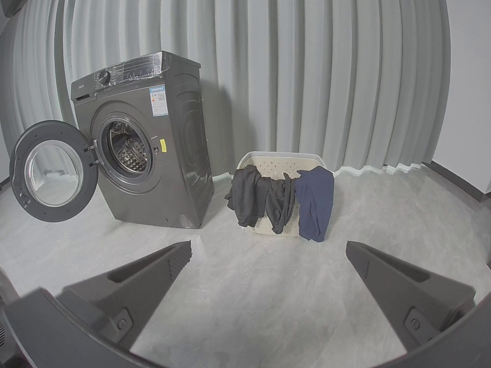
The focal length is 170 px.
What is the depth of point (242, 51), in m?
0.97
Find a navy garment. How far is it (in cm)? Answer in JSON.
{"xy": [314, 184], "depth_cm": 58.7}
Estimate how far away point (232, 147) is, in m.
1.21
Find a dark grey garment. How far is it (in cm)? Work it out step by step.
Position in the image: (280, 196)
Opposite edges: (266, 200), (293, 206)
Size in the image = √((293 - 266)² + (206 - 200)²) = 28 px
Real size ≈ 10.8 cm
Depth = focal length · real size / size in the image = 170 · 10.8 / 28 = 65.6 cm
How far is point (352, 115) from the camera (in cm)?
121.8
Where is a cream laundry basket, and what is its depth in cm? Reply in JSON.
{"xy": [272, 164], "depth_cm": 88.3}
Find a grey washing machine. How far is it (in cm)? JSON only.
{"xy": [131, 97], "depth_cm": 51.7}
